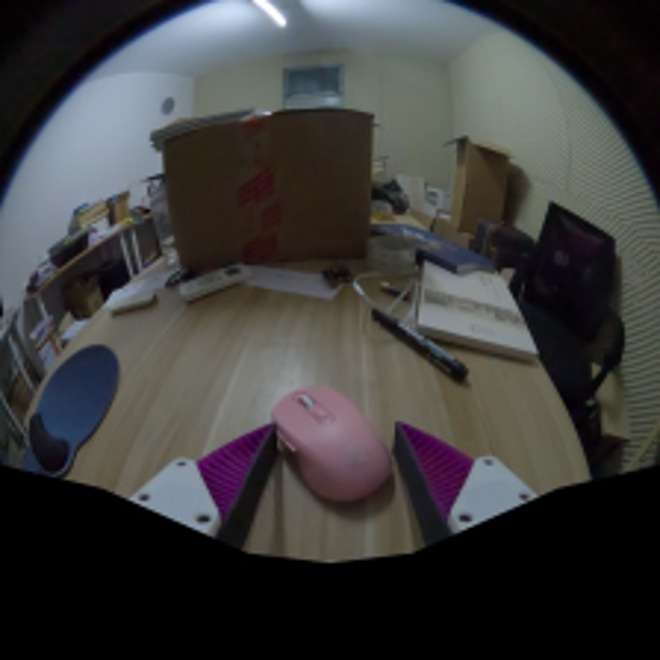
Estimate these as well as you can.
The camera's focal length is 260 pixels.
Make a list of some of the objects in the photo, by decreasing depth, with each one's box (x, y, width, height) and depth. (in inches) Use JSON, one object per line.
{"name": "brown cardboard box", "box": [448, 136, 62, 100], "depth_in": 55.5}
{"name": "dark blue book", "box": [415, 239, 80, 35], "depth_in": 18.9}
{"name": "white paper sheet", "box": [245, 265, 97, 36], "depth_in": 18.1}
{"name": "white power strip", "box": [180, 265, 70, 36], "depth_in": 16.7}
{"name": "brown cardboard box", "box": [162, 109, 212, 162], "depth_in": 16.4}
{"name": "black pen", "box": [380, 283, 30, 18], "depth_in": 15.4}
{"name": "white book", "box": [418, 262, 121, 97], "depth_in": 13.0}
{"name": "black pen", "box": [371, 309, 97, 71], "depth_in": 9.8}
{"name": "pink computer mouse", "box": [271, 386, 121, 115], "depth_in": 6.0}

